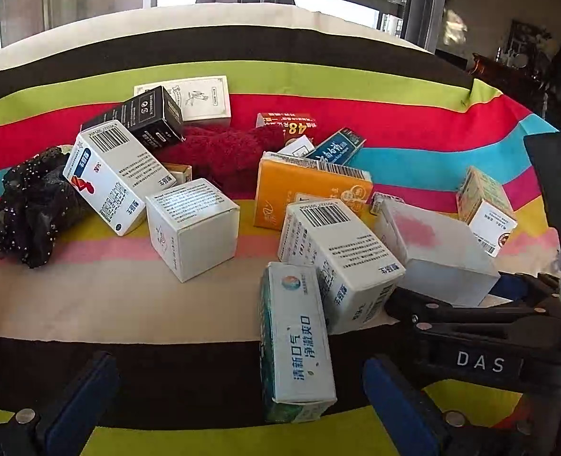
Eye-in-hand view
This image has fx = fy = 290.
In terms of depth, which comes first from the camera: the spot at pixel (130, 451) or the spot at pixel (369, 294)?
The spot at pixel (130, 451) and the spot at pixel (369, 294) differ in depth, and the closer of them is the spot at pixel (130, 451).
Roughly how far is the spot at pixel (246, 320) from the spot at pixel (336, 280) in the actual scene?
The distance from the spot at pixel (246, 320) to the spot at pixel (336, 280) is 49 millimeters.
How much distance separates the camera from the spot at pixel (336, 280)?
Looking through the camera, the spot at pixel (336, 280) is about 131 millimeters away.
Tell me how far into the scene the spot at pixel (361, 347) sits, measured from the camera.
The spot at pixel (361, 347) sits 138 millimeters from the camera.
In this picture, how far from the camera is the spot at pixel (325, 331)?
The estimated depth of the spot at pixel (325, 331) from the camera is 114 millimeters.
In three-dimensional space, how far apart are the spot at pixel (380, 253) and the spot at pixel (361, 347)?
Straight-line distance, the spot at pixel (380, 253) to the spot at pixel (361, 347): 49 millimeters.
